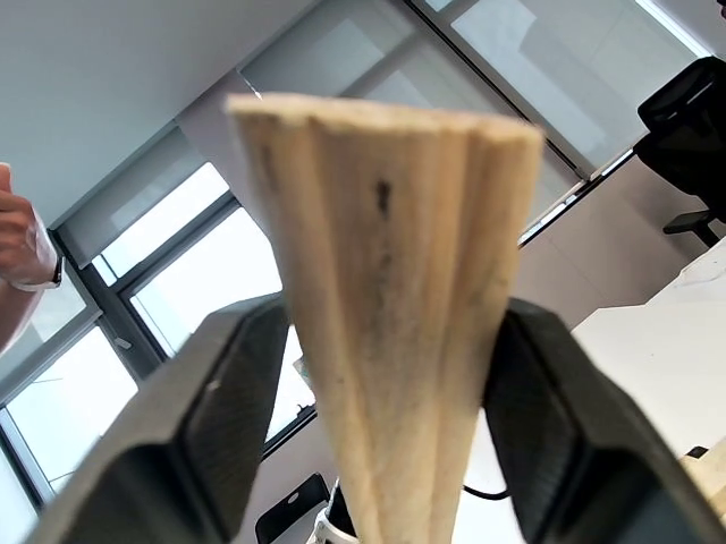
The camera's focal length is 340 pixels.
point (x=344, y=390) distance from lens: 8 cm.
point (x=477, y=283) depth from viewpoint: 7 cm.
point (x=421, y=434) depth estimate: 9 cm.
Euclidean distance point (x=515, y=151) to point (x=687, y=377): 56 cm.
